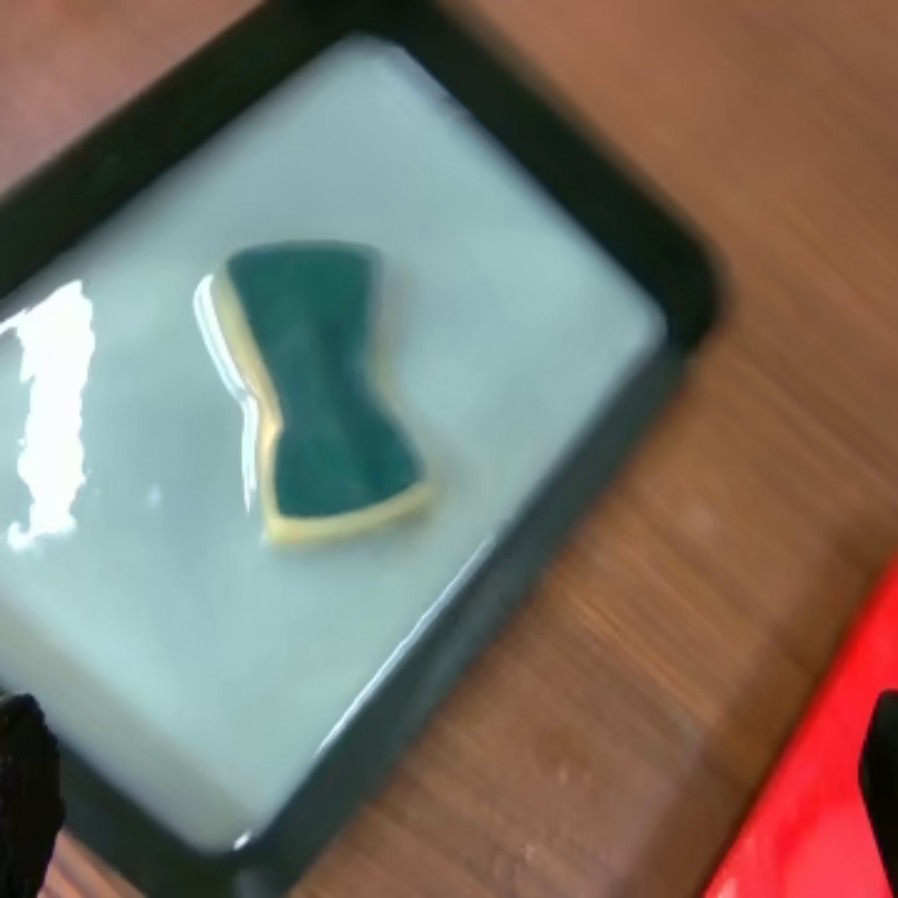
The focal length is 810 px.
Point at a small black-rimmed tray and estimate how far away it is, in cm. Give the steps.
Position in the image: (106, 522)
Opposite edges: (1, 203), (499, 626)
Size in the image = √((499 - 1)² + (626 - 203)²) = 653 px
Physical size ≈ 20.1 cm
Depth = focal length × physical size / size in the image = 810 × 20.1 / 653 = 24.9 cm
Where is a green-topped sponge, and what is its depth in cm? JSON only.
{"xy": [335, 470], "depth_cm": 24.5}
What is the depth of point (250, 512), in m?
0.26
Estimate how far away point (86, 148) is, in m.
0.24
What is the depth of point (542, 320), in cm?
30.9
